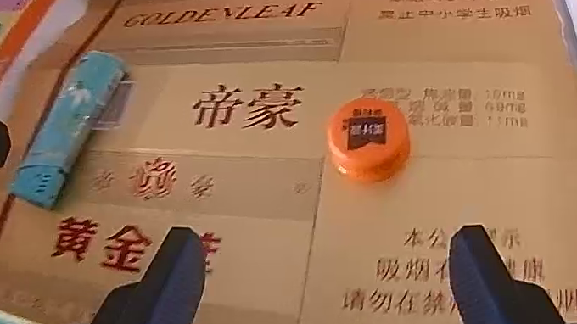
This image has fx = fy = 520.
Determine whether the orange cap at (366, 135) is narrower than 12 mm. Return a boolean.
false

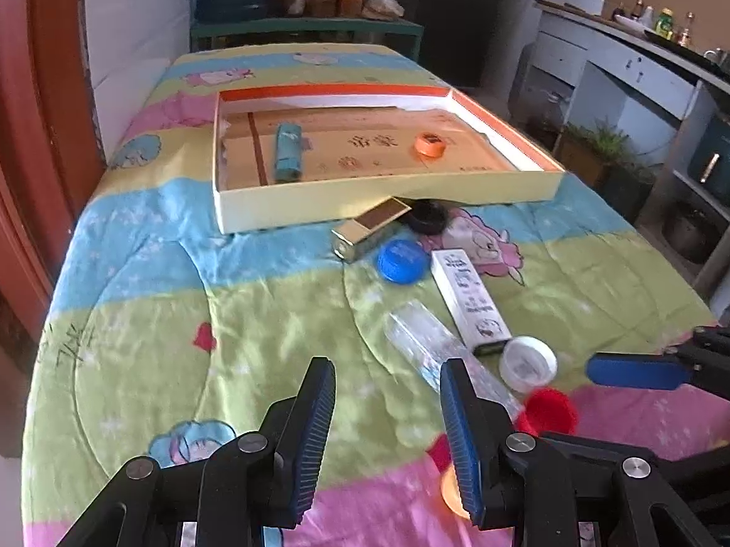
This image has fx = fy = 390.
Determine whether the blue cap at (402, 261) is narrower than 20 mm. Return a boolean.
false

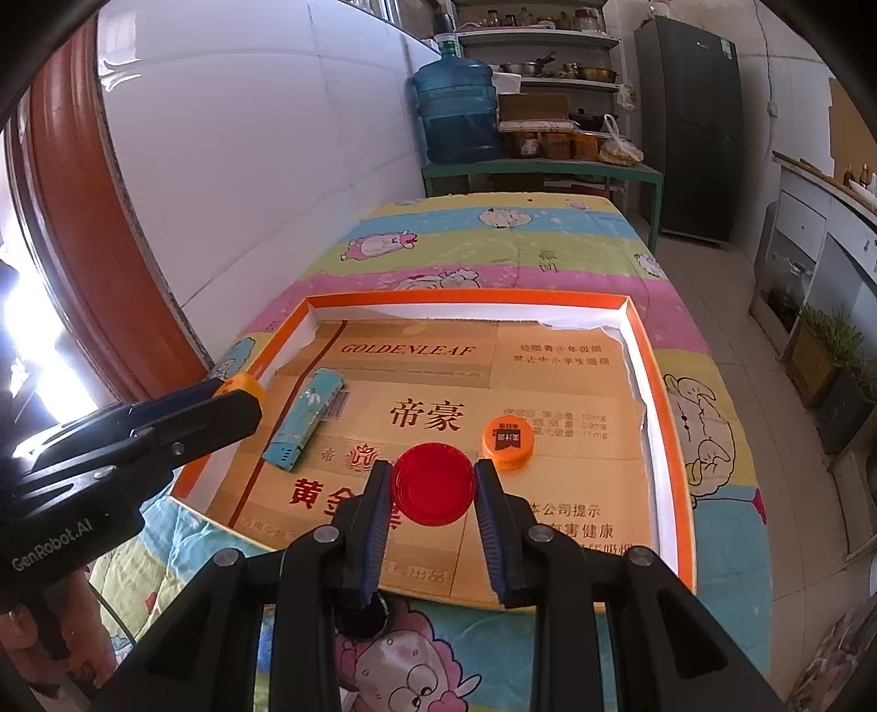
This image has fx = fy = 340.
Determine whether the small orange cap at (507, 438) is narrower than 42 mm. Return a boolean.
true

